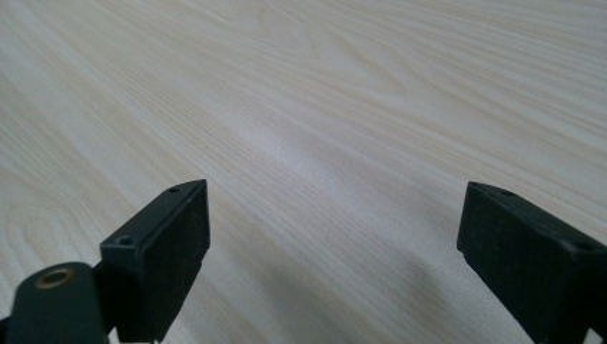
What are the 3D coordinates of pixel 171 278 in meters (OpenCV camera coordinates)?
(-0.030, 0.025, 0.071)

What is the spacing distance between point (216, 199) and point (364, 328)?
80 mm

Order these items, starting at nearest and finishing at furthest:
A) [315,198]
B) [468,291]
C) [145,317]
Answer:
[145,317] < [468,291] < [315,198]

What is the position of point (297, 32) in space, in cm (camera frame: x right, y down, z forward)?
(-0.4, -8.9, 19.9)

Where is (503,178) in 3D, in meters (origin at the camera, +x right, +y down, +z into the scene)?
(0.087, 0.003, 0.135)

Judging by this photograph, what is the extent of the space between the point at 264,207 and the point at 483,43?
0.16 metres

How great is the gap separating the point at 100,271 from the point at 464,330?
111 millimetres

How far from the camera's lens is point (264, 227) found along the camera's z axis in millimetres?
131

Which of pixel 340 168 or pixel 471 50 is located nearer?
pixel 340 168

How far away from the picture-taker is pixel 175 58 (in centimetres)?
19.3

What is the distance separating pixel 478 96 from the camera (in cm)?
16.0

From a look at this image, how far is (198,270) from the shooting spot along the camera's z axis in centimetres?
8.8

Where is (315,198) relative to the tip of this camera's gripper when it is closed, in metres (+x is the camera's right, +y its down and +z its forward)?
(-0.003, 0.005, 0.024)

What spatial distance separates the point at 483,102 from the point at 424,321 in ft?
0.37

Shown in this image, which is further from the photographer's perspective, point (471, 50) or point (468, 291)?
point (471, 50)

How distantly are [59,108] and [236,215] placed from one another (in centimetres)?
13.1

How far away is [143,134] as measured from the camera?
0.533 feet

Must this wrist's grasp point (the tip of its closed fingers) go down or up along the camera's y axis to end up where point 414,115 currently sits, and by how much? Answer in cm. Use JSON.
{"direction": "up", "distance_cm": 3.5}

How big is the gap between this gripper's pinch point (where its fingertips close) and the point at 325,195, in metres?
0.03

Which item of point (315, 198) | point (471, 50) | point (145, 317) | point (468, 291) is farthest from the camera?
point (471, 50)

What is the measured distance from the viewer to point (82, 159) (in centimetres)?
15.6

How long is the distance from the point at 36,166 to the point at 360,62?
180 mm

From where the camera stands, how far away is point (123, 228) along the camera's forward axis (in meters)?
0.07

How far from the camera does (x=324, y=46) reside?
190mm

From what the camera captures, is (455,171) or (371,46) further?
(371,46)

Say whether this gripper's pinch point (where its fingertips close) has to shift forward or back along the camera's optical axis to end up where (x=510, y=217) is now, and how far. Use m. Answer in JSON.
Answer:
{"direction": "back", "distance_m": 0.041}

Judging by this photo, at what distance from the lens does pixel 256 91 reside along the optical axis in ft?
0.57
